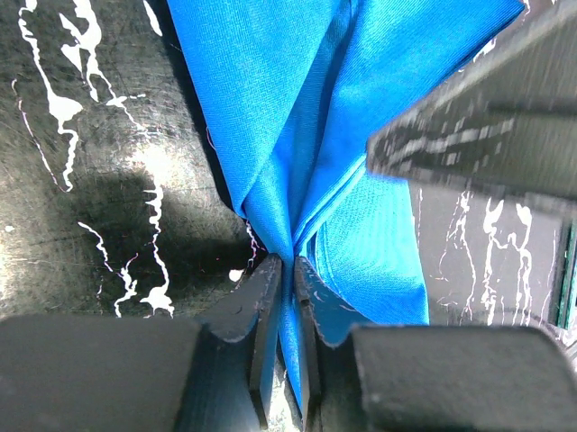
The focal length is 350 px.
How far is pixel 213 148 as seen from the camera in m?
0.130

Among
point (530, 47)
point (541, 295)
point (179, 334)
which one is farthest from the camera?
point (541, 295)

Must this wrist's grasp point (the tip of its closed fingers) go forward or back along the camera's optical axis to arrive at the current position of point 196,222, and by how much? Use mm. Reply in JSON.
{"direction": "back", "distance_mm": 18}

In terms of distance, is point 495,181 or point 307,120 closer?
point 495,181

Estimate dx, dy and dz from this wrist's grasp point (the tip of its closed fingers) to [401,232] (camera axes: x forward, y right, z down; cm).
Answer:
(2.5, 5.7, -1.3)

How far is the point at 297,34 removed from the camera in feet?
0.415

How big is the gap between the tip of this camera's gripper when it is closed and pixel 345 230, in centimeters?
3.2

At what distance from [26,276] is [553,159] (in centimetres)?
14.9

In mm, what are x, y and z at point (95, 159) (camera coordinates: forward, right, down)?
(110, -61, -19)

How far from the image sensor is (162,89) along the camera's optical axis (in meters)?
0.116

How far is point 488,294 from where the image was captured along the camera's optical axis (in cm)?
25.8

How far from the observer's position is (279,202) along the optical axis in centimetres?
13.2

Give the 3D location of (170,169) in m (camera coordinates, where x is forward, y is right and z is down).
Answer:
(0.123, -0.042, -0.017)

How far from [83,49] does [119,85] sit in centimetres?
1.3

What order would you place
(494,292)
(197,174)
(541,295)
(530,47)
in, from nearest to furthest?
(530,47), (197,174), (494,292), (541,295)

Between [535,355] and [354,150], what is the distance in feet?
0.380

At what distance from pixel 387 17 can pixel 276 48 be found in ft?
0.191

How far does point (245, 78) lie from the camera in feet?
0.383

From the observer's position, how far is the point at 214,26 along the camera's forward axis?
0.110 meters

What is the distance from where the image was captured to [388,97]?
15.0cm

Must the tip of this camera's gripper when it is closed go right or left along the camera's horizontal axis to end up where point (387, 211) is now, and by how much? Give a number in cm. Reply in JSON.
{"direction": "right", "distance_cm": 4.8}

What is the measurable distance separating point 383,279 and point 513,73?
110 millimetres

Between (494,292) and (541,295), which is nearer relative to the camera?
(494,292)

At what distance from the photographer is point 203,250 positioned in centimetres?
13.5

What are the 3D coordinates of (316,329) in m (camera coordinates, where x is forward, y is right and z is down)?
(0.072, 0.006, 0.023)

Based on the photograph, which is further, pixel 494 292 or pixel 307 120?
pixel 494 292

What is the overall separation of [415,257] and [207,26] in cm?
14.2
